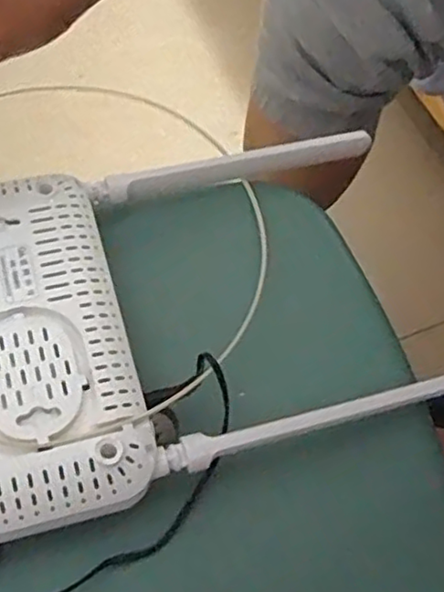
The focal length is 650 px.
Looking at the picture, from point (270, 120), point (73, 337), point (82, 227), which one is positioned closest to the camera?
point (73, 337)

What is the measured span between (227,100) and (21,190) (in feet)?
2.314

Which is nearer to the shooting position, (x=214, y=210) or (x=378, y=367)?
(x=378, y=367)

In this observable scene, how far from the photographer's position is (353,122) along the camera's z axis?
50.2cm

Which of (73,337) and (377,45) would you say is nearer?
(73,337)

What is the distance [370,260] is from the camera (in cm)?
96.3

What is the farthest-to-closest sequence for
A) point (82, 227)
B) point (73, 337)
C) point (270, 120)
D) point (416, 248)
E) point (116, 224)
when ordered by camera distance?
point (416, 248) > point (270, 120) > point (116, 224) > point (82, 227) > point (73, 337)

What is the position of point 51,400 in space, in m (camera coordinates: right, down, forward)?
(-0.077, 0.047, 0.286)

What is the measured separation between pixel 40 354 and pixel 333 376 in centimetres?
15.1

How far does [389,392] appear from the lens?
12.91 inches

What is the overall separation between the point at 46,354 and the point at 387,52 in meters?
0.299

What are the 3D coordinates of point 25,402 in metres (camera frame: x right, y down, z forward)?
(-0.088, 0.048, 0.283)

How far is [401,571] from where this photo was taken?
0.309 metres

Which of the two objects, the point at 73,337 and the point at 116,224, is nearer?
the point at 73,337

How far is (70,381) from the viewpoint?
0.292 meters

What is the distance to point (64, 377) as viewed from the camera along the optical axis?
29.2 cm

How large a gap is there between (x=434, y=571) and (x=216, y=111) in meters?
0.804

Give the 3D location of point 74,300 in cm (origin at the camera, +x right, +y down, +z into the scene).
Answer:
(-7.2, 0.2, 31.2)

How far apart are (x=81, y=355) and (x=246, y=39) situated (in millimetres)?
801

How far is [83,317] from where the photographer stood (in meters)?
0.308

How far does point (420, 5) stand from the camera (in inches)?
16.20

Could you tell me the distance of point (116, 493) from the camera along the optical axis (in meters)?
0.280
